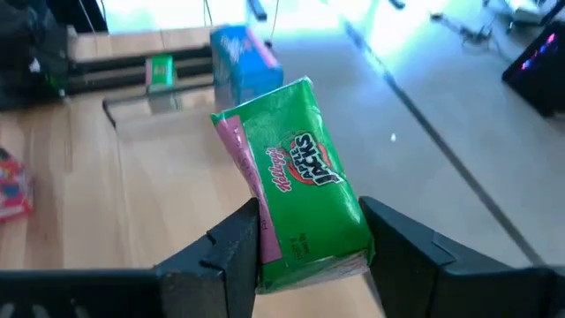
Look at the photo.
Input: Of the spot at <33, 35> and the spot at <435, 216>, which one is farther from the camera? Reply in plain English.
Output: The spot at <435, 216> is deeper.
Input: Of the spot at <527, 141> and the spot at <123, 35>, which one is farther from the camera? Reply in plain English.
Output: The spot at <527, 141> is deeper.
Input: Of the spot at <541, 57> and the spot at <202, 44>, which one is farther from the camera? Reply in plain English.
Output: The spot at <541, 57> is deeper.
Input: What's the camera depth reading for the spot at <510, 25>? Reply in plain English.
Output: Approximately 278 cm.
Input: Length of the straight line joining the spot at <527, 141> and the spot at <541, 57>? Reply in plain English.
Output: About 65 cm.
Input: In the actual world, the spot at <123, 35> is how far from the spot at <202, 44>? Reply in plain English.
Output: Straight line: 18 cm.
Input: From the spot at <510, 25>, how far is the spot at <33, 35>? Reply in plain English.
Output: That's roughly 366 cm.
